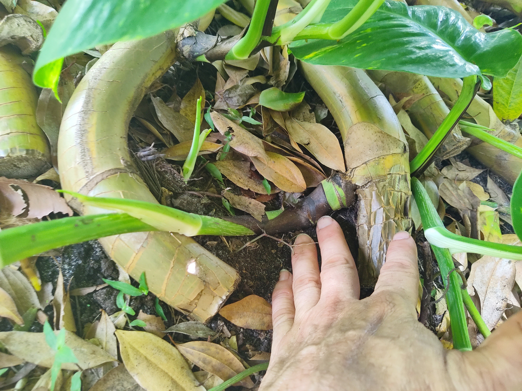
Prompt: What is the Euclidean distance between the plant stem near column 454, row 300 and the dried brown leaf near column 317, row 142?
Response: My estimate is 148 mm.

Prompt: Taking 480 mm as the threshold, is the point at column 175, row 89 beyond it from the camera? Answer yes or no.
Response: no

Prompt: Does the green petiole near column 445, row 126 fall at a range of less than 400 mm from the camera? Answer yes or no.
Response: yes

